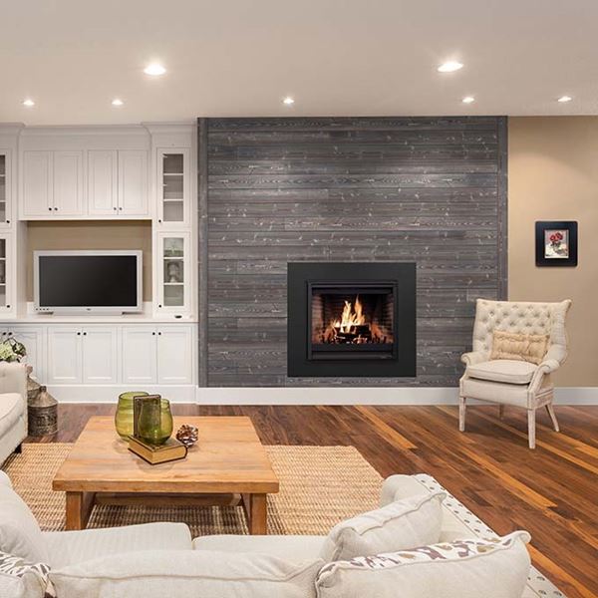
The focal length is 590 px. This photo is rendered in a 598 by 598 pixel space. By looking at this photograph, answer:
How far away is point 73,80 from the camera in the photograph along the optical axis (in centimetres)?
450

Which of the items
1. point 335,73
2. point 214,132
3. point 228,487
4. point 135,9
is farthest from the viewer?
point 214,132

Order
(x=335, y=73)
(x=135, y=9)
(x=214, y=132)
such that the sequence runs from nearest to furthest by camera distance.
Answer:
(x=135, y=9)
(x=335, y=73)
(x=214, y=132)

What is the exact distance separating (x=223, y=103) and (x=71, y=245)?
2293 mm

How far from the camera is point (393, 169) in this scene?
5.63 meters

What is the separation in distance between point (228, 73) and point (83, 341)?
2963mm

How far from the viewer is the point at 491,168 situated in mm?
5641

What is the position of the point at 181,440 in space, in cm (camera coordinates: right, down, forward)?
(-57, 68, 284)

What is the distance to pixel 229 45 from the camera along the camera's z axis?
380 centimetres

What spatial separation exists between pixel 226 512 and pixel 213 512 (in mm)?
66

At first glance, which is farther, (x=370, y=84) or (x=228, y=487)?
(x=370, y=84)

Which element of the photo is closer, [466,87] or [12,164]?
[466,87]

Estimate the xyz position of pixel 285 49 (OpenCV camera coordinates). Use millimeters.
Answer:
(-89, -1655, 3881)

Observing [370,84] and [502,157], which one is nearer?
[370,84]

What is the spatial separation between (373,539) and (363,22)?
3171 millimetres

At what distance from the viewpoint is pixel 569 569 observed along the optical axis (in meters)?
2.43

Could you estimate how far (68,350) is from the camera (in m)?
5.71

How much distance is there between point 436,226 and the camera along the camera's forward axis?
5648 millimetres

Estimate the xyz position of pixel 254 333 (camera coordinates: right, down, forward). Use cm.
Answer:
(-43, 33, 564)

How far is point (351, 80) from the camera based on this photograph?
14.9 ft

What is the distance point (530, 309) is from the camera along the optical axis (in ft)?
16.6

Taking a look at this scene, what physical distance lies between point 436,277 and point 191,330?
243 centimetres

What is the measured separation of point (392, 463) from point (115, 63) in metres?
3.36
